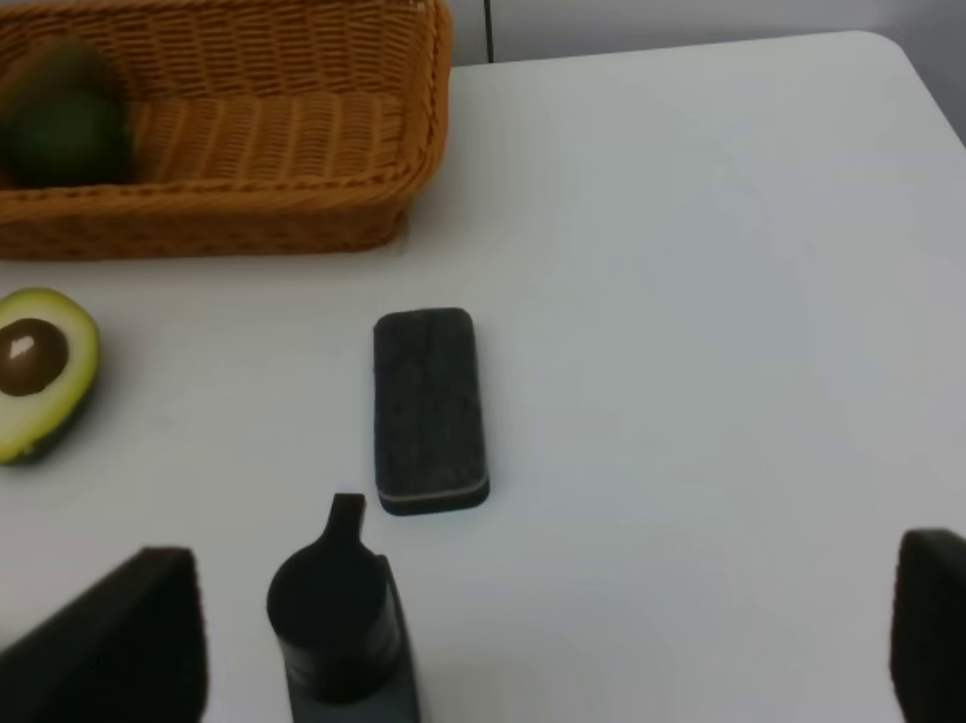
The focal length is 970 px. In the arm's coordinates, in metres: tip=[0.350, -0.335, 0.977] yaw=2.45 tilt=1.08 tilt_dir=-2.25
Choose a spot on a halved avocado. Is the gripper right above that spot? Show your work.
Halved avocado: pixel (47, 334)
Going straight down, the gripper lands: below the image
Offset right in the image: about -0.221 m
Offset up in the image: about 0.235 m
Image right, in the arm's axes = (cos(yaw), sin(yaw)) = (cos(2.45), sin(2.45)) = (-0.770, 0.638)
Image up, in the arm's axes = (-sin(yaw), cos(yaw)) = (-0.638, -0.770)
Move = offset right * image right + offset up * image up = -0.221 * (-0.770, 0.638) + 0.235 * (-0.638, -0.770) = (0.020, -0.322) m
New position = tip + move = (0.350, -0.335) + (0.020, -0.322) = (0.370, -0.657) m
Distance to move = sqrt(0.020^2 + (-0.322)^2) = 0.323 m
Lined up (within 0.02 m)? 0.323 >= 0.02, so no
